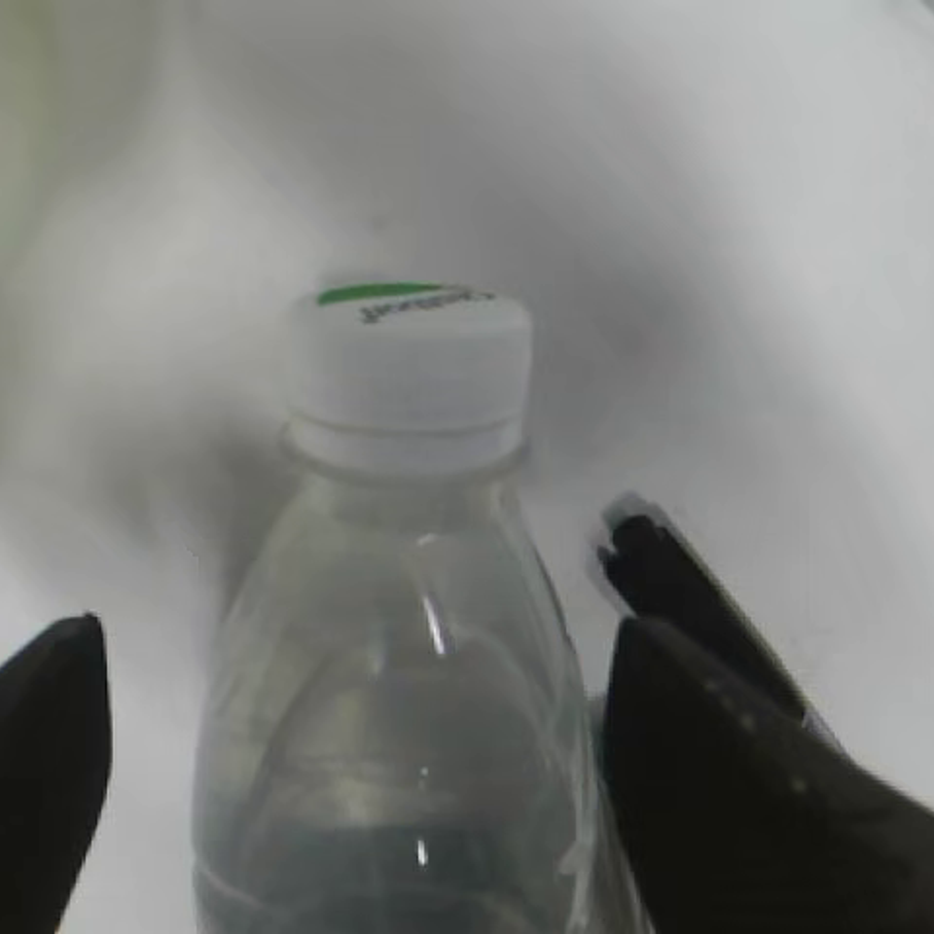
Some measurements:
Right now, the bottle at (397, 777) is 5.9 cm from the gripper tips.
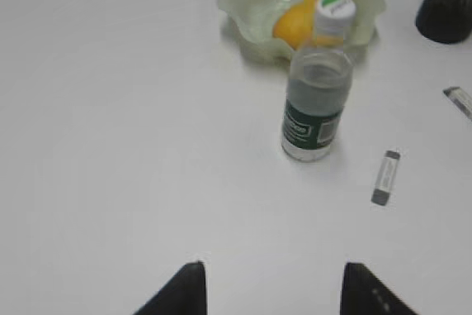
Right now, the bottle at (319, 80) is 26.1 cm from the gripper tips.
